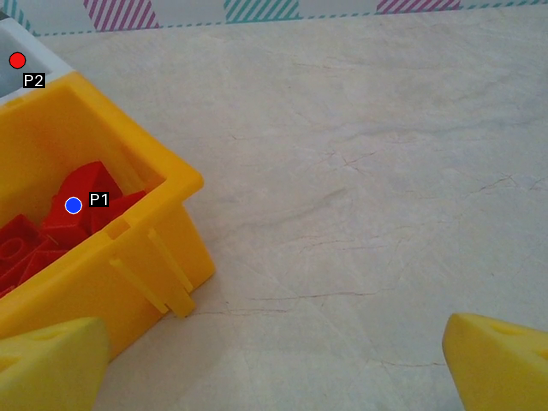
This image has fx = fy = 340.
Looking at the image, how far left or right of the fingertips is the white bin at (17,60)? Left by 18.4 centimetres
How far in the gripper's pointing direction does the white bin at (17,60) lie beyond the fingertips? 19.2 centimetres
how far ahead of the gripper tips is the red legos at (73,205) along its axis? 9.6 centimetres
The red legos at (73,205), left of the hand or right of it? Left
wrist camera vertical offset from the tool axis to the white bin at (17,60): Up by 6.1 centimetres
